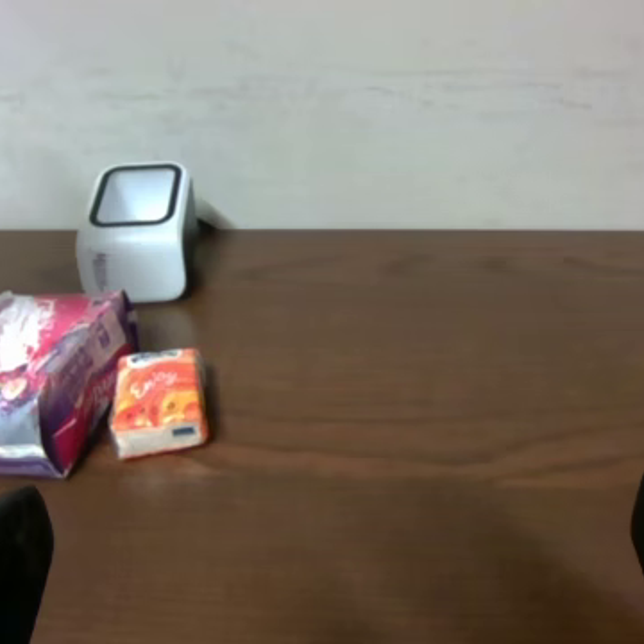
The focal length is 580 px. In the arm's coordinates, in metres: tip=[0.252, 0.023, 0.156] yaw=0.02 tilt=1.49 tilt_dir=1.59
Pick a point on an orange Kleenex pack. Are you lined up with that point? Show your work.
Orange Kleenex pack: at (158, 421)
Where the gripper would land, going straight down: below the image
Gap right in the image: about -0.102 m
Gap up in the image: about 0.188 m
Image right, in the arm's axes = (cos(yaw), sin(yaw)) = (cos(0.02), sin(0.02)) = (1.000, 0.020)
Image up, in the arm's axes = (-sin(yaw), cos(yaw)) = (-0.020, 1.000)
Move = gap right * image right + gap up * image up = -0.102 * (1.000, 0.020) + 0.188 * (-0.020, 1.000) = (-0.106, 0.186) m
Goal = tip + move = (0.252, 0.023) + (-0.106, 0.186) = (0.146, 0.209) m
Length of the move = sqrt((-0.106)^2 + 0.186^2) = 0.214 m
Lined up (within 0.02 m)? 0.214 >= 0.02, so no
